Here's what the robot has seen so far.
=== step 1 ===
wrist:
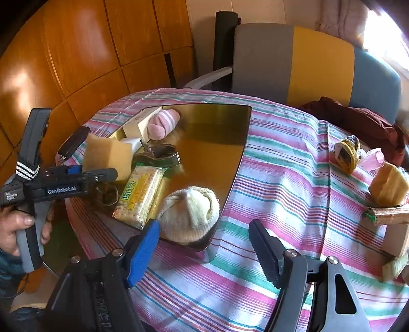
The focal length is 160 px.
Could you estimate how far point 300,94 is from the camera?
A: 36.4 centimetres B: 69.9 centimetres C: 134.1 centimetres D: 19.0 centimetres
B

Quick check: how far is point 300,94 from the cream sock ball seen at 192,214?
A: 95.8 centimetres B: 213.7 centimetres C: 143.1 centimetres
A

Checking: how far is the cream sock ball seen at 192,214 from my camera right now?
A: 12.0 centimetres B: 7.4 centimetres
A

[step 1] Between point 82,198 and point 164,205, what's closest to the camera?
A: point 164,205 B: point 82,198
A

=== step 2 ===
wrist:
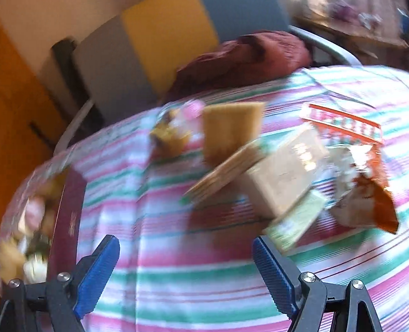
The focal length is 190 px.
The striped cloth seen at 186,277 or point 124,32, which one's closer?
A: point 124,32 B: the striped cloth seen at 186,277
B

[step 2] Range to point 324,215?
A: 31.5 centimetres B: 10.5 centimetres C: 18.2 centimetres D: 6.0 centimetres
C

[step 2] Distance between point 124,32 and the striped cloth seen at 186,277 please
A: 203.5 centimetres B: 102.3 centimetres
B

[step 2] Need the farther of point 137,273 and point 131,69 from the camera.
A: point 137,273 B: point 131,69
B

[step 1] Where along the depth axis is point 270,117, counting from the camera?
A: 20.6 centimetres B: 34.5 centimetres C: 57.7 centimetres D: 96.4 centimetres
B

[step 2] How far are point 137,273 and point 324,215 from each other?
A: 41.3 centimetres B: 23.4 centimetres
B

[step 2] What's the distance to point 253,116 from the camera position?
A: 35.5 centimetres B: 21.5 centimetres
B

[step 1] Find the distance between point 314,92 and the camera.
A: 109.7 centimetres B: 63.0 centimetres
B

